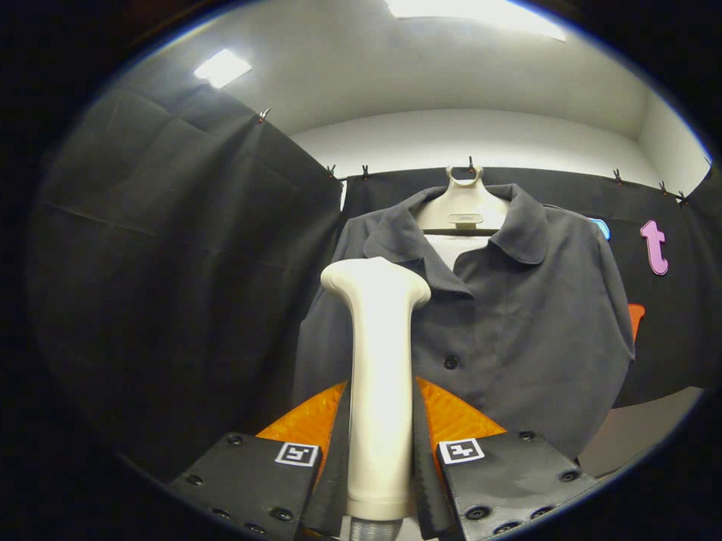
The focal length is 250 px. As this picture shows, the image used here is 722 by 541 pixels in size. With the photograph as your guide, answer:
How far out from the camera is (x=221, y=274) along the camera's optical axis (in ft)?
2.172

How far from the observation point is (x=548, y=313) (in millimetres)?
239

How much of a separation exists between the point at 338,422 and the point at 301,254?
102.1cm

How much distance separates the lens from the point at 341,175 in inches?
61.38

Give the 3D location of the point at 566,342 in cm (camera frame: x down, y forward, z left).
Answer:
(10.0, 21.3, -25.1)

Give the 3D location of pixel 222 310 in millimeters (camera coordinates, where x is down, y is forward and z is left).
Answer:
(132, 651, 420)

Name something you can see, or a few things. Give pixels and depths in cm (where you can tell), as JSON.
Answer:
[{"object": "dark grey short-sleeved shirt", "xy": [518, 330], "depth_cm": 25.1}, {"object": "pale hanger", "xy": [462, 210]}, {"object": "white garment steamer", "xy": [379, 361]}]

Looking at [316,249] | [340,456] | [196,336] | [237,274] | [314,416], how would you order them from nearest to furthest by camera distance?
[340,456]
[314,416]
[196,336]
[237,274]
[316,249]

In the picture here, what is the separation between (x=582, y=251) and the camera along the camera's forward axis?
0.796ft

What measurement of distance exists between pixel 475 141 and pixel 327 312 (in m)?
1.901

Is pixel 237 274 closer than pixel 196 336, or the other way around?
pixel 196 336

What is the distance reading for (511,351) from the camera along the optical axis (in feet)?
0.803

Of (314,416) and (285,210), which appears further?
(285,210)

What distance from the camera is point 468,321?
28.0cm

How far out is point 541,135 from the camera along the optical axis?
1261mm

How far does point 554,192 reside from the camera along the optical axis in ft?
2.697

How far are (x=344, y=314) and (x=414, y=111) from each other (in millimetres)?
2451

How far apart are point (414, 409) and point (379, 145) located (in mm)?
2242
